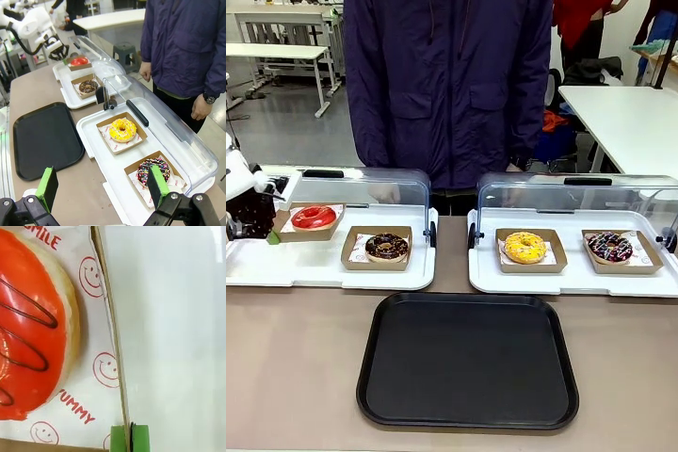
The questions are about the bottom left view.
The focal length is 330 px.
Determine the distance from pixel (122, 323) to pixel (52, 340).
Options: 5.3 centimeters | 9.6 centimeters | 17.4 centimeters
9.6 centimeters

Determine the distance from pixel (164, 352) to pixel (207, 358).
Options: 5.0 centimeters | 2.9 centimeters
2.9 centimeters

Determine the distance from pixel (53, 345) to pixel (131, 257).
Options: 5.7 centimeters | 18.9 centimeters | 34.3 centimeters | 10.4 centimeters
10.4 centimeters

Less than 20 centimeters between the lens and pixel (95, 329)?
Options: No | Yes
Yes

